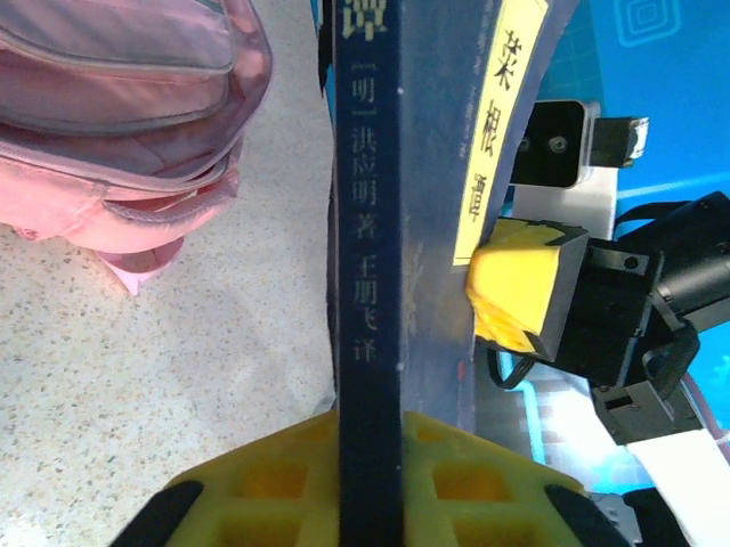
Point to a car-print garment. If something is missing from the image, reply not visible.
not visible
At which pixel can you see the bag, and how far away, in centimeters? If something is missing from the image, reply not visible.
(x=115, y=103), 25.6 centimeters
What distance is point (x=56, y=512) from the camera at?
approximately 25.0 centimeters
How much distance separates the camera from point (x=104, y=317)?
approximately 29.5 centimeters
